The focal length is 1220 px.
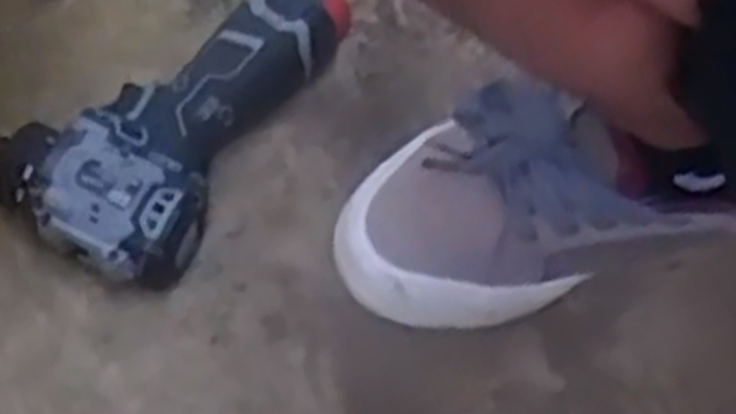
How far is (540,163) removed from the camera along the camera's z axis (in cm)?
59.5

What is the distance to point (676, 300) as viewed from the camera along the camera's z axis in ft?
2.142

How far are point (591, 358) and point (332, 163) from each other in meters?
0.169

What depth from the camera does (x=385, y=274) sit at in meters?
0.606

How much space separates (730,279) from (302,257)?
22.5cm

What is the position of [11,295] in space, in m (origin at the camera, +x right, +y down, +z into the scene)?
(-0.183, 0.045, 0.613)

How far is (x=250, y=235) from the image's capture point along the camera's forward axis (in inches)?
25.30

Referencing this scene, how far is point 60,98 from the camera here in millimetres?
642

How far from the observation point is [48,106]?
639 millimetres

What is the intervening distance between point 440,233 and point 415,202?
0.074ft

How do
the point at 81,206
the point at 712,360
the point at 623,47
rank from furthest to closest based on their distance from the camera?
the point at 712,360, the point at 81,206, the point at 623,47

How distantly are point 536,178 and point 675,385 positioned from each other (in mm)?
135

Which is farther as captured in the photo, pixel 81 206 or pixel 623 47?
pixel 81 206

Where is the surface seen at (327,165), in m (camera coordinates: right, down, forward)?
(-0.022, -0.023, 0.662)

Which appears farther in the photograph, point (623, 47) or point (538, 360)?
point (538, 360)

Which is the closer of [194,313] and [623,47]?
[623,47]

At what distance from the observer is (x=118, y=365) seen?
0.602 meters

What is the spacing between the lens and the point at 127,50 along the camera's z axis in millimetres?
670

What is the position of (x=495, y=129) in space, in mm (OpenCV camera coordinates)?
(62, -38, 605)

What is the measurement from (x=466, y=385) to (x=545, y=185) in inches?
4.41

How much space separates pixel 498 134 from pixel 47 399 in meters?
0.256

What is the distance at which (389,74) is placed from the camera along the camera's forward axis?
689 millimetres

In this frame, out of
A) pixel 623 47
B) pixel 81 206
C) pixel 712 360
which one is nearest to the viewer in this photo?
pixel 623 47
